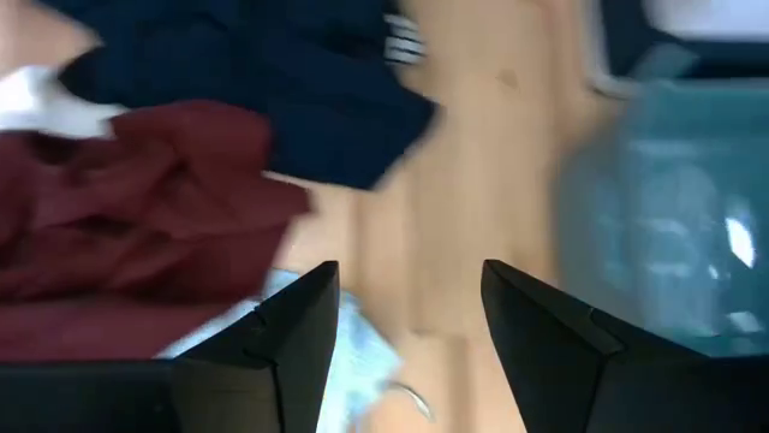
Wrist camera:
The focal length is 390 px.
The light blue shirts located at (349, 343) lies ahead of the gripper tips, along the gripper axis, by 121mm.
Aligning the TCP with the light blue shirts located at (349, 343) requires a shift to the left.
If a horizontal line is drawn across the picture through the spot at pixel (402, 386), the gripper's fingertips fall above it.
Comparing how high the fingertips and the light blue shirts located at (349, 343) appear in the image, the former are higher.
